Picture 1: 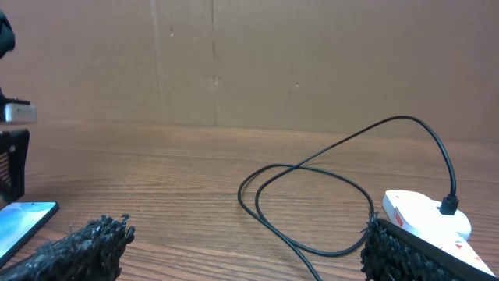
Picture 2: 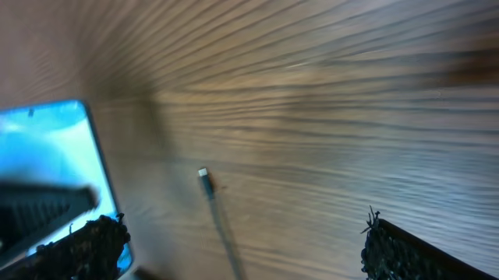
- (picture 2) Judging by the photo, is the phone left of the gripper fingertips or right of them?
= left
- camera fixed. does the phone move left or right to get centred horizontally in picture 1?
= right
